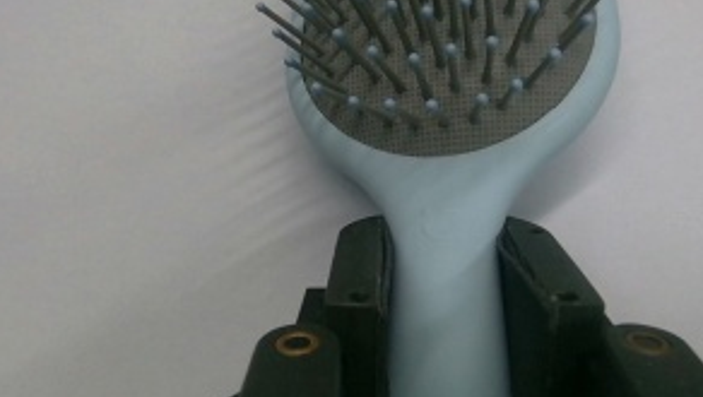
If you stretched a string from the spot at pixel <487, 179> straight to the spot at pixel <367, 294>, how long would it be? 3.5 cm
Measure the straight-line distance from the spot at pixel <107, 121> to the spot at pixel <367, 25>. 11.3 cm
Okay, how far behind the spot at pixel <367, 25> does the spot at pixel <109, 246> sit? 6.2 cm
